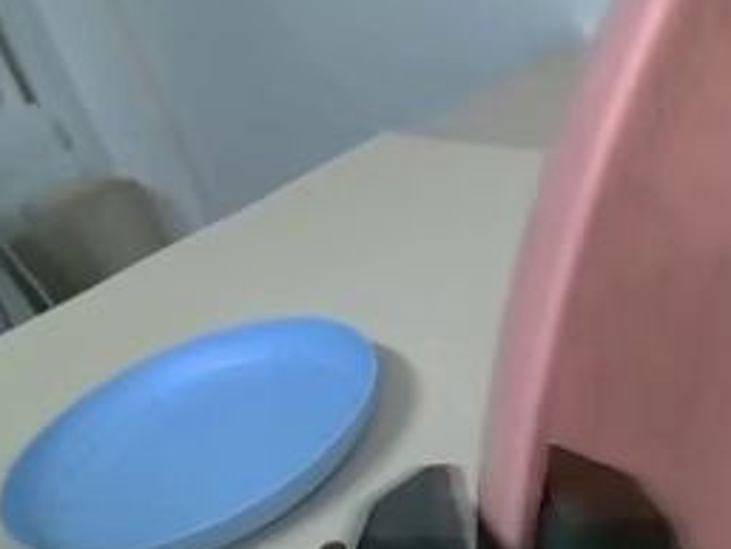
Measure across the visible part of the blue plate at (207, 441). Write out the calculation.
True size ~ 19.1 cm
Opposite edges: (13, 539), (377, 357)
Size in the image = sqrt((377 - 13)**2 + (539 - 357)**2) = 407 px
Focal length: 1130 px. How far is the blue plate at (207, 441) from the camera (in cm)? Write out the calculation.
Depth = focal length * true size / size in the image = 1130 * 19.1 / 407 = 53.0 cm
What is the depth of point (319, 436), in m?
0.523
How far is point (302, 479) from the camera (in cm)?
47.9
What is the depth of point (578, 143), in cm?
7.5
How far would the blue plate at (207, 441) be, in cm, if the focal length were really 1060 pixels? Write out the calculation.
Depth = focal length * true size / size in the image = 1060 * 19.1 / 407 = 49.7 cm
